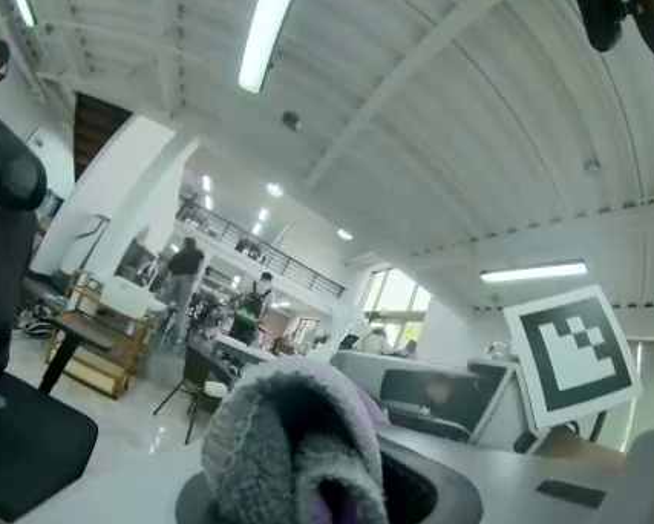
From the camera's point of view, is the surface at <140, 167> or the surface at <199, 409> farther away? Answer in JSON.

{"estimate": "surface at <140, 167>"}

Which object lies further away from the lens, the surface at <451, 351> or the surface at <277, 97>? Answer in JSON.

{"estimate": "surface at <451, 351>"}

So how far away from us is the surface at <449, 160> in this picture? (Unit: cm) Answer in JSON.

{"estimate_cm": 195}

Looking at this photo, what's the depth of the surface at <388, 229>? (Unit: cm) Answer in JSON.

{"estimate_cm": 330}

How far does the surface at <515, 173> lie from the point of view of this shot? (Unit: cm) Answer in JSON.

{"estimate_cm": 171}

